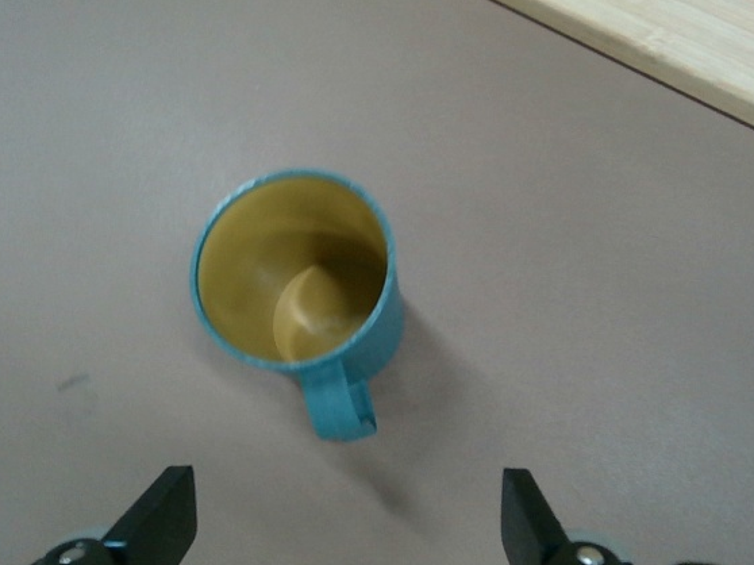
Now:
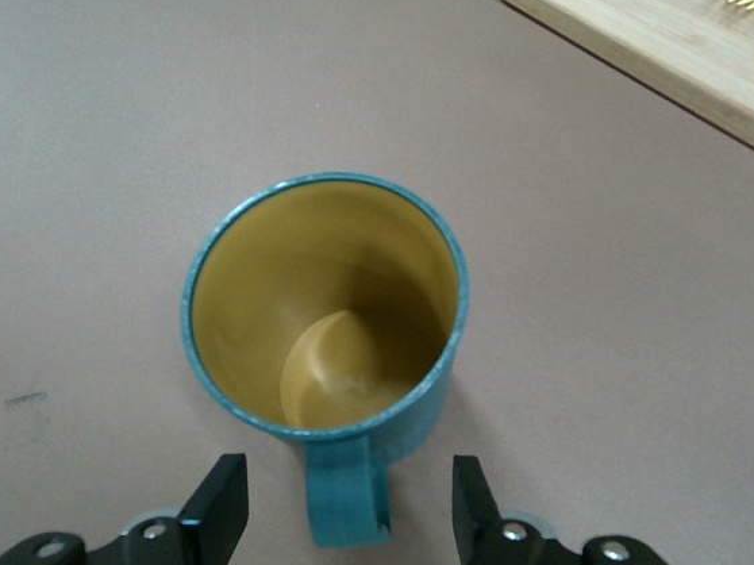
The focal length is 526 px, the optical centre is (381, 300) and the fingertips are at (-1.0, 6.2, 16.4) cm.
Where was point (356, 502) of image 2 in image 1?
[341, 408]
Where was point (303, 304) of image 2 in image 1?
[279, 269]
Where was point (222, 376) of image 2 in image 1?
[230, 335]
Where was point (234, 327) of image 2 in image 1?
[231, 298]
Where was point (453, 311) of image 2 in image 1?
[385, 257]
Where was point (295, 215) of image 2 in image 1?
[259, 207]
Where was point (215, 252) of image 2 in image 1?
[206, 247]
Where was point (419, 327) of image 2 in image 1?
[374, 269]
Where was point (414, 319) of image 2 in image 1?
[367, 263]
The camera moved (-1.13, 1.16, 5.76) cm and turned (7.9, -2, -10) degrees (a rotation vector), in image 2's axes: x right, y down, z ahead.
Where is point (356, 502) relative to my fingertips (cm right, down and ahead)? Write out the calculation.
In image 1: (341, 408)
Lens distortion: small, but the shift is too small to rely on once the turn is undone
Estimated depth ≈ 13.5 cm
Right of the camera = (x - centre x) × depth / focal length = (356 - 381) × 13.5 / 526 = -0.6 cm
Down from the camera = (y - centre y) × depth / focal length = (502 - 300) × 13.5 / 526 = 5.2 cm
From the fingertips = (right, down, depth) - fingertips = (-0.6, 5.2, 13.5) - (-1.0, 6.2, 16.4) = (0.4, -1.0, -2.9) cm
Between the fingers? maybe
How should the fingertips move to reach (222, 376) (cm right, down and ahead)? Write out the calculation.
In image 1: (230, 335)
Lens distortion: small
With the camera's turn undone = (230, 335) rotated by (-7.9, 2, 10) degrees = (237, 382)
Shift in x = 237 - 222 = 15 px
Pixels from centre = 237 - 381 = -144 px
Depth = (focal length × move right - pixels from centre × move ahead) / shift = (526 × (-1.13) - (-144) × 5.76) / 15 = (-594.38 - (-829.44)) / 15 = 235.06 / 15 = 15.7 cm
Right of the camera = (x - centre x) × depth / focal length = (222 - 381) × 15.7 / 526 = -4.7 cm
Down from the camera = (y - centre y) × depth / focal length = (376 - 300) × 15.7 / 526 = 2.3 cm
From the fingertips = (right, down, depth) - fingertips = (-4.7, 2.3, 15.7) - (-1.0, 6.2, 16.4) = (-3.7, -3.9, -0.7) cm
Between the fingers? no
